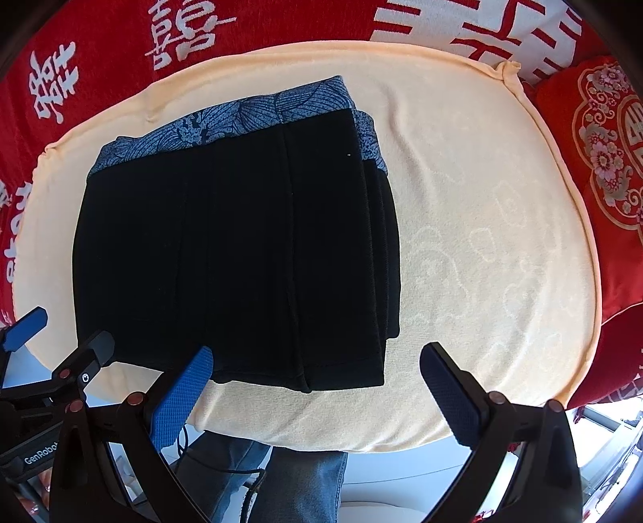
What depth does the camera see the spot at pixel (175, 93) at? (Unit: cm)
~25.6 centimeters
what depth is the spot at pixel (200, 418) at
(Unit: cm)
~20.7 centimeters
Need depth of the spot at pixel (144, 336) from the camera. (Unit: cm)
~14.6 centimeters
